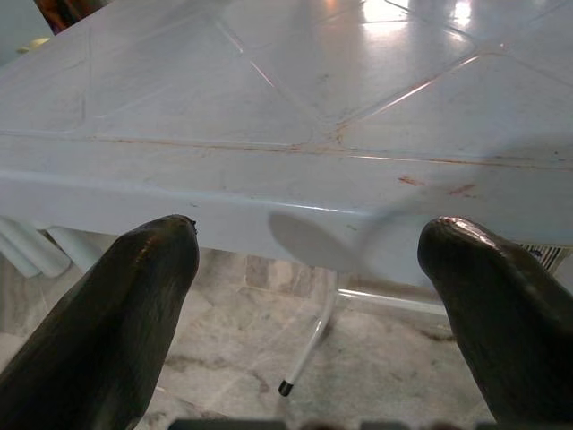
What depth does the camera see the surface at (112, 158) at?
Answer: 6.8 inches
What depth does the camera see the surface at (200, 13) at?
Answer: 13.2 inches
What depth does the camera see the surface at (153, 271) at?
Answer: 2.8 inches
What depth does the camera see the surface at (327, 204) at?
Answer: 5.1 inches
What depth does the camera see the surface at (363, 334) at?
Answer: 35.3 inches
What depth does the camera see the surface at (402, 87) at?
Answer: 7.1 inches
